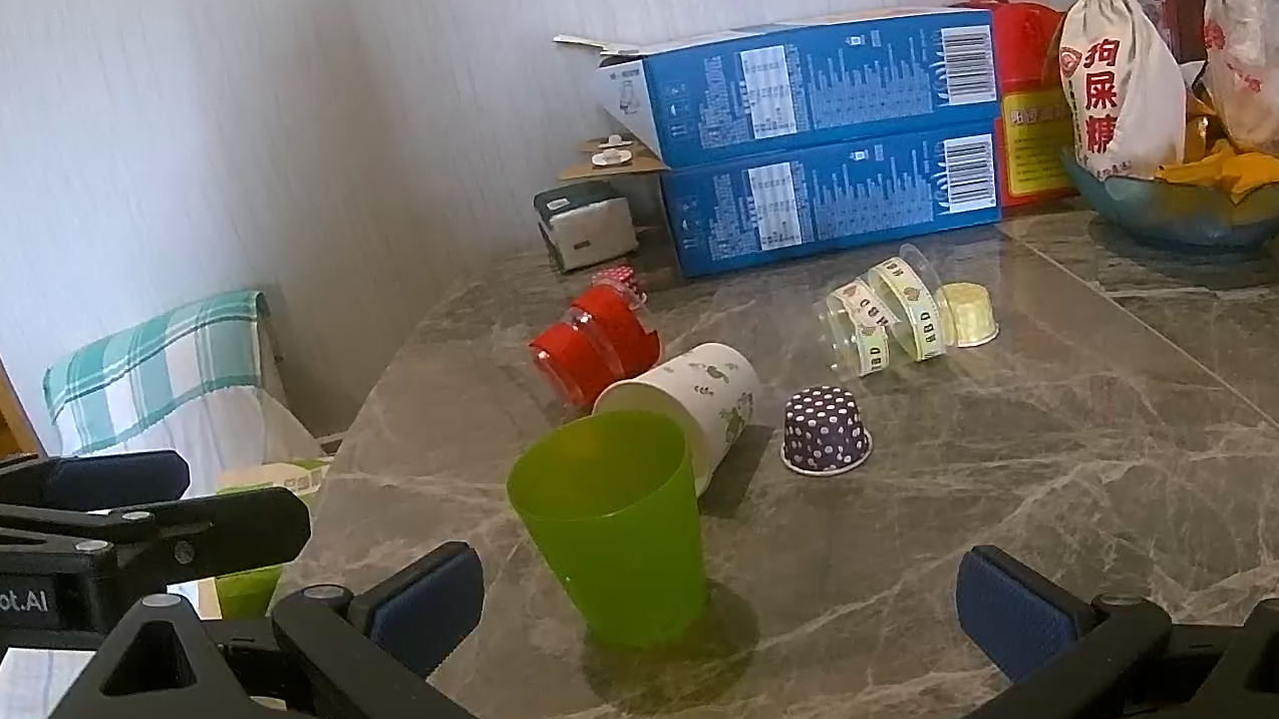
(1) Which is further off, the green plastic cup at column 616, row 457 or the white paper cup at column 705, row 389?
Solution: The white paper cup.
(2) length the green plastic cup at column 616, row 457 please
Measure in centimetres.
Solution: 9.8 cm.
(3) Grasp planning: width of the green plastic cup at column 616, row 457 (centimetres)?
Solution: 6.4 cm.
